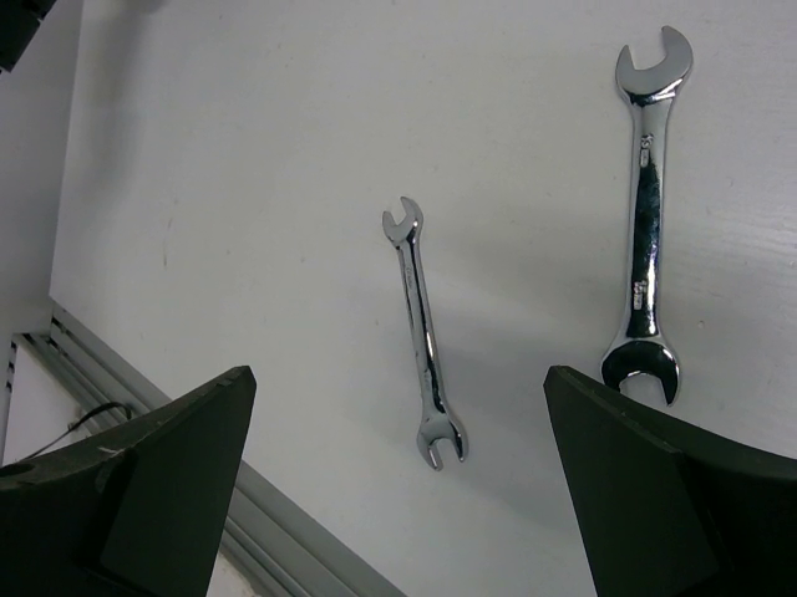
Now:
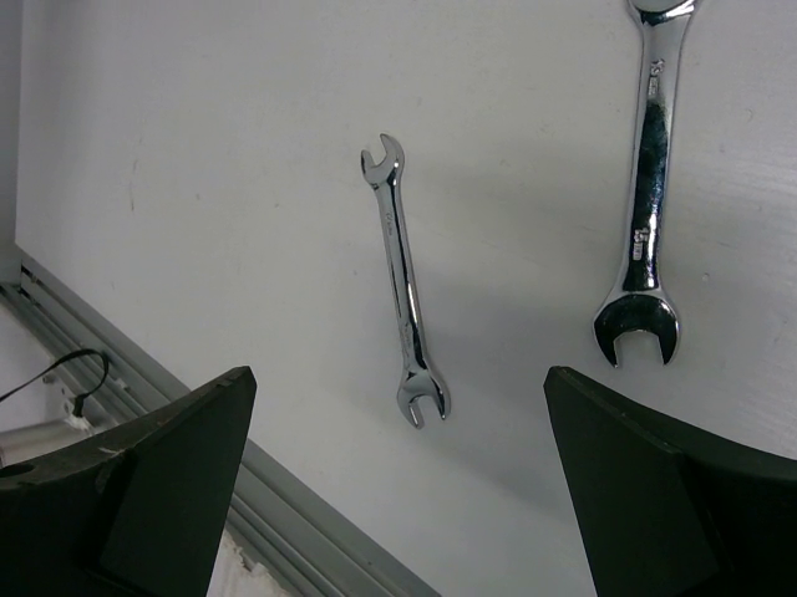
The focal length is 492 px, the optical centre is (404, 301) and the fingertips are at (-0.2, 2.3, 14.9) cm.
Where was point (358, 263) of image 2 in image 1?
[379, 313]
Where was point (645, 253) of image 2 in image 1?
[645, 303]
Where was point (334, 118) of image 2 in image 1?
[358, 183]
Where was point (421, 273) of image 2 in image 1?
[439, 323]
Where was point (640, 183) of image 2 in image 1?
[637, 240]
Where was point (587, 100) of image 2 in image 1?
[586, 168]
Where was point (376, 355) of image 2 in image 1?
[396, 399]
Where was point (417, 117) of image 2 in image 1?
[434, 182]
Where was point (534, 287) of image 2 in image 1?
[545, 335]
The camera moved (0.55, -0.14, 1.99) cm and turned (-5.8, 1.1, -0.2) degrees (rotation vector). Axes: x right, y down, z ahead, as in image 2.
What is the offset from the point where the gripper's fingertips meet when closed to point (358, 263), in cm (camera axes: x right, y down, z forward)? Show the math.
In image 1: (379, 313)
Lens distortion: small, but the shift is too small to rely on once the turn is undone
Depth: about 27.2 cm
Right of the camera = (x - centre x) * depth / focal length = (358 - 404) * 27.2 / 492 = -2.5 cm
Down from the camera = (y - centre y) * depth / focal length = (263 - 301) * 27.2 / 492 = -2.1 cm
Offset = (right, down, depth) - fingertips = (-2.5, -2.1, 27.2) - (-0.2, 2.3, 14.9) = (-2.3, -4.4, 12.3) cm
Between the fingers? no
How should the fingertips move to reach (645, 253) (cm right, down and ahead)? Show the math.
In image 1: (645, 303)
Lens distortion: small
With the camera's turn undone = (645, 303) rotated by (5.8, -1.1, 0.2) degrees = (635, 254)
Parallax in x = 635 - 645 = -10 px
Pixels from centre = 635 - 404 = 231 px
Depth = (focal length * move right - pixels from centre * move ahead) / parallax = (492 * 0.55 - 231 * 1.99) / (-10) = (270.6 - 459.69) / (-10) = -189.09 / (-10) = 18.9 cm
Right of the camera: about 9.4 cm
Down from the camera: about -1.9 cm
Offset = (right, down, depth) - fingertips = (9.4, -1.9, 18.9) - (-0.2, 2.3, 14.9) = (9.6, -4.2, 4.0) cm
Between the fingers? no
